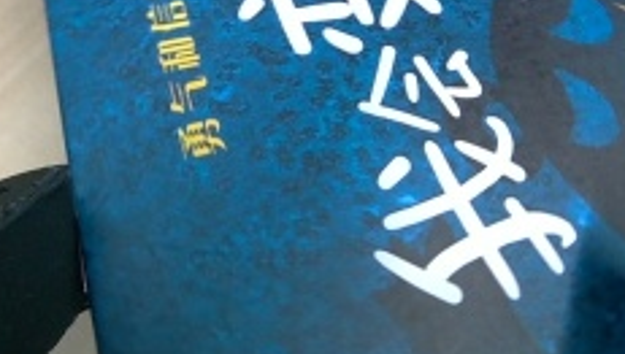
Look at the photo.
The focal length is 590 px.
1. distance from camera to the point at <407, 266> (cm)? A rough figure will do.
9cm
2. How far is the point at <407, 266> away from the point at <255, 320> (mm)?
24mm
